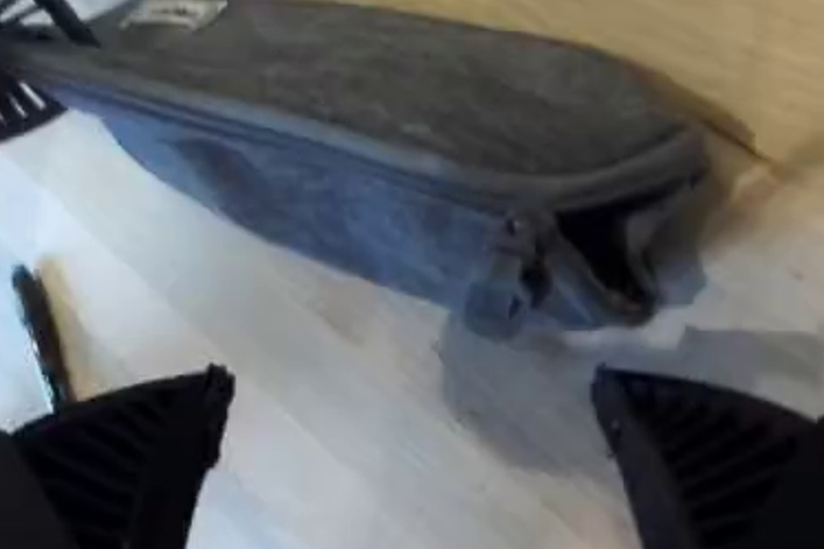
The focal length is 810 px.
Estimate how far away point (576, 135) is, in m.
0.196
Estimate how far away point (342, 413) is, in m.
0.330
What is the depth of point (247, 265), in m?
0.343
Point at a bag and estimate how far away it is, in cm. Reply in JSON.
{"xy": [446, 153], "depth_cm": 19.3}
